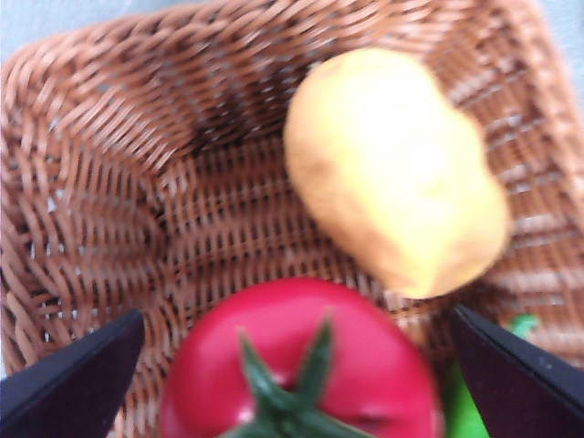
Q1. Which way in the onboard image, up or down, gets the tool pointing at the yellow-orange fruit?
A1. up

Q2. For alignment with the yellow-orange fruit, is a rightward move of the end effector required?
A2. yes

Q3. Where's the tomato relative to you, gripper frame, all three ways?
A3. left by 0.001 metres, then down by 0.006 metres, then back by 0.013 metres

